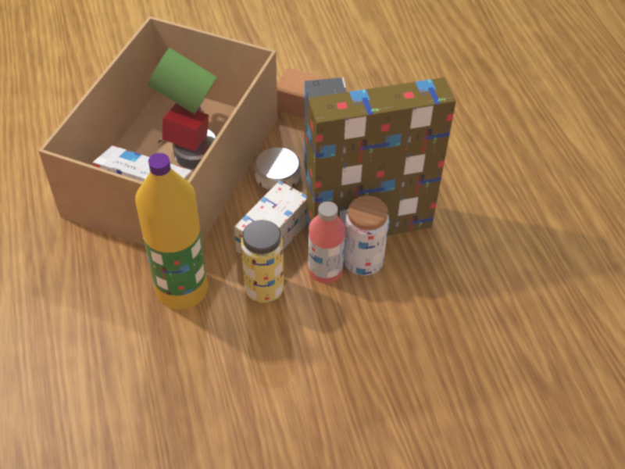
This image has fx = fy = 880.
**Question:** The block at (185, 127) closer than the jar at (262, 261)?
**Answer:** no

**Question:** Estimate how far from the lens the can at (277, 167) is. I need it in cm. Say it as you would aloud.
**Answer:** one hundred sixty-one centimetres

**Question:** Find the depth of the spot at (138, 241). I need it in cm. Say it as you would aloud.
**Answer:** one hundred fifty-three centimetres

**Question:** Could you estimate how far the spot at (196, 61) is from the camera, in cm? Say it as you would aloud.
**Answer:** one hundred sixty-nine centimetres

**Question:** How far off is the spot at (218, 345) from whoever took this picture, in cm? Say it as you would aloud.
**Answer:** one hundred forty-one centimetres

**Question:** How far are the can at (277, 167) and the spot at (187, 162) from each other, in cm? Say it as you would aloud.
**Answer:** seventeen centimetres

